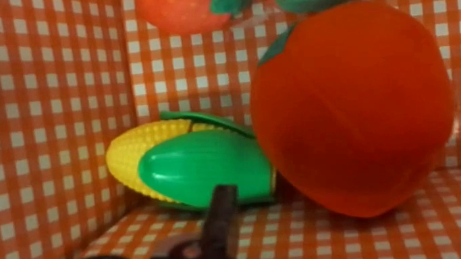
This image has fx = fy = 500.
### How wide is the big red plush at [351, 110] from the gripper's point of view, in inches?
2.7 inches.

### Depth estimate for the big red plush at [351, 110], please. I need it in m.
0.172 metres.

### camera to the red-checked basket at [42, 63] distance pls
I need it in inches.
7.7 inches.

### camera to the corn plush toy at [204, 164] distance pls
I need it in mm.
209 millimetres.

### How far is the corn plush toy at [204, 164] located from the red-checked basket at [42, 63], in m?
0.075 metres.

